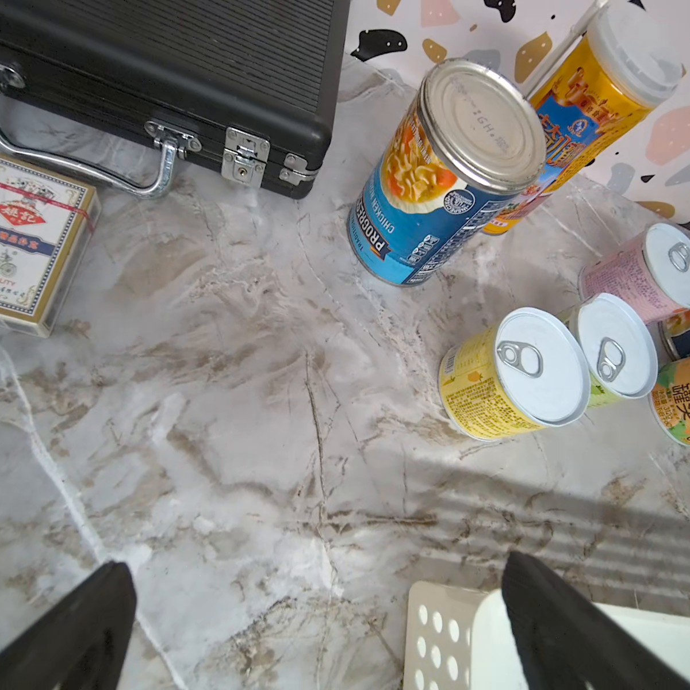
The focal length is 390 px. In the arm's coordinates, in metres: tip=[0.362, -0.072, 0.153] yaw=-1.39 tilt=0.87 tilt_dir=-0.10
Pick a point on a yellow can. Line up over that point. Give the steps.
Yellow can: at (508, 375)
Going straight down, the gripper lands at: (240, 541)
Error right in the picture ≈ 0.149 m
Error up in the picture ≈ 0.088 m
Picture right, in the arm's axes = (cos(yaw), sin(yaw)) = (cos(-1.39), sin(-1.39)) = (0.180, -0.984)
Picture up, in the arm's axes = (-sin(yaw), cos(yaw)) = (0.984, 0.180)
Move = error right × picture right + error up × picture up = 0.149 × (0.180, -0.984) + 0.088 × (0.984, 0.180) = (0.113, -0.131) m
Goal = tip + move = (0.362, -0.072) + (0.113, -0.131) = (0.475, -0.203) m
Distance to move = √(0.113² + (-0.131)²) = 0.173 m
Lined up already (within 0.02 m)? 0.173 ≥ 0.02, so no
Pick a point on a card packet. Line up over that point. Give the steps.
Card packet: at (6, 238)
Going straight down, the gripper lands at: (240, 541)
Error right in the picture ≈ -0.139 m
Error up in the picture ≈ 0.145 m
Picture right, in the arm's axes = (cos(yaw), sin(yaw)) = (cos(-1.39), sin(-1.39)) = (0.180, -0.984)
Picture up, in the arm's axes = (-sin(yaw), cos(yaw)) = (0.984, 0.180)
Move = error right × picture right + error up × picture up = -0.139 × (0.180, -0.984) + 0.145 × (0.984, 0.180) = (0.118, 0.163) m
Goal = tip + move = (0.362, -0.072) + (0.118, 0.163) = (0.480, 0.091) m
Distance to move = √(0.118² + 0.163²) = 0.201 m
Lined up already (within 0.02 m)? 0.201 ≥ 0.02, so no
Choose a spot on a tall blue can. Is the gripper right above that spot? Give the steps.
Tall blue can: at (448, 179)
Going straight down, the gripper lands at: (240, 541)
Error right in the picture ≈ 0.088 m
Error up in the picture ≈ 0.177 m
Picture right, in the arm's axes = (cos(yaw), sin(yaw)) = (cos(-1.39), sin(-1.39)) = (0.180, -0.984)
Picture up, in the arm's axes = (-sin(yaw), cos(yaw)) = (0.984, 0.180)
Move = error right × picture right + error up × picture up = 0.088 × (0.180, -0.984) + 0.177 × (0.984, 0.180) = (0.190, -0.055) m
Goal = tip + move = (0.362, -0.072) + (0.190, -0.055) = (0.552, -0.127) m
Distance to move = √(0.190² + (-0.055)²) = 0.198 m
Lined up (within 0.02 m)? 0.198 ≥ 0.02, so no
